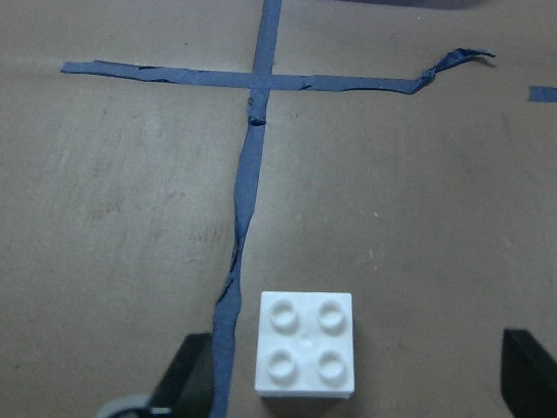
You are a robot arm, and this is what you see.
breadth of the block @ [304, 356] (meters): 0.031
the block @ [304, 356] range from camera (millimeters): 153
